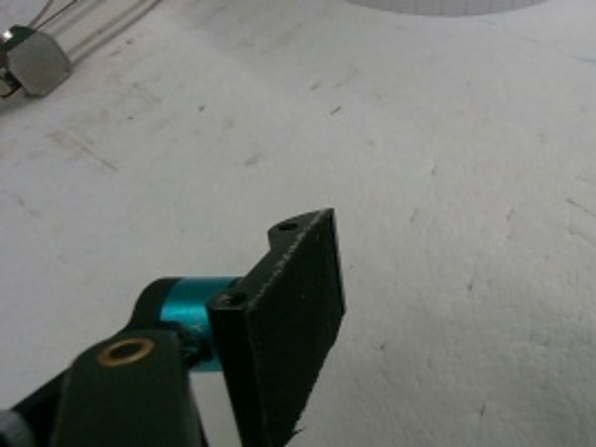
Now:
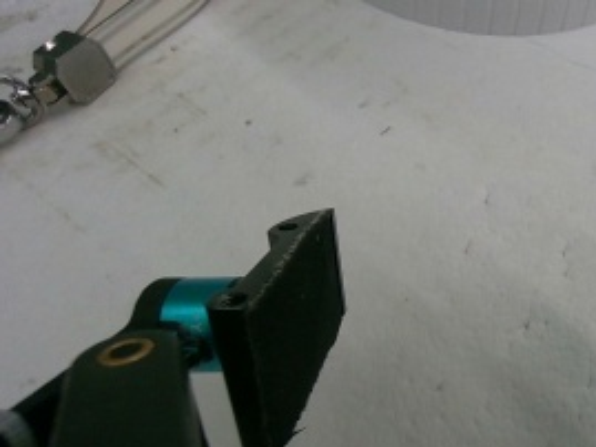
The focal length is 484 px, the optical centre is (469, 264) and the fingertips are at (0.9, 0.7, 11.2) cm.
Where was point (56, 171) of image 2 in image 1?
[11, 160]
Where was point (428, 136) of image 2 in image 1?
[377, 113]
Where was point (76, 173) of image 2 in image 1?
[31, 162]
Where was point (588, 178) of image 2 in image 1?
[534, 145]
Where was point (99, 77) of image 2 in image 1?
[53, 71]
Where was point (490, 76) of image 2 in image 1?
[440, 54]
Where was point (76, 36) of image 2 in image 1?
[27, 30]
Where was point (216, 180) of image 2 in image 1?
[168, 163]
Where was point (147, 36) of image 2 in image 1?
[102, 30]
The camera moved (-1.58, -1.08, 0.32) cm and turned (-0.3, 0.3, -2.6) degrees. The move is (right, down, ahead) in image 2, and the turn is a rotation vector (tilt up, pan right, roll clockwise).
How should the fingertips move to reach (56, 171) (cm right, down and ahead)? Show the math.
Same point in image 1: (11, 160)
Lens distortion: small
With the camera's turn undone = (11, 160) rotated by (0.3, -0.3, 2.6) degrees = (11, 136)
Shift in x = 11 - 56 = -45 px
Pixels from centre = 11 - 469 = -458 px
Depth = (focal length · move right - pixels from centre · move ahead) / shift = (484 · (-1.58) - (-458) · 0.32) / (-45) = (-764.72 - (-146.56)) / (-45) = -618.16 / (-45) = 13.7 cm
Right of the camera = (x - centre x) · depth / focal length = (56 - 469) · 13.7 / 484 = -11.7 cm
Down from the camera = (y - centre y) · depth / focal length = (171 - 264) · 13.7 / 484 = -2.6 cm
From the fingertips = (right, down, depth) - fingertips = (-11.7, -2.6, 13.7) - (0.9, 0.7, 11.2) = (-12.6, -3.3, 2.5) cm
Between the fingers? no
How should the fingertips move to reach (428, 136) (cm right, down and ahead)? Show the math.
Same point in image 1: (377, 113)
Lens distortion: small
With the camera's turn undone = (377, 113) rotated by (0.3, -0.3, 2.6) degrees = (381, 106)
Shift in x = 381 - 428 = -47 px
Pixels from centre = 381 - 469 = -88 px
Depth = (focal length · move right - pixels from centre · move ahead) / shift = (484 · (-1.58) - (-88) · 0.32) / (-47) = (-764.72 - (-28.16)) / (-47) = -736.56 / (-47) = 15.7 cm
Right of the camera = (x - centre x) · depth / focal length = (428 - 469) · 15.7 / 484 = -1.3 cm
Down from the camera = (y - centre y) · depth / focal length = (136 - 264) · 15.7 / 484 = -4.2 cm
From the fingertips = (right, down, depth) - fingertips = (-1.3, -4.2, 15.7) - (0.9, 0.7, 11.2) = (-2.2, -4.9, 4.5) cm
Between the fingers? no
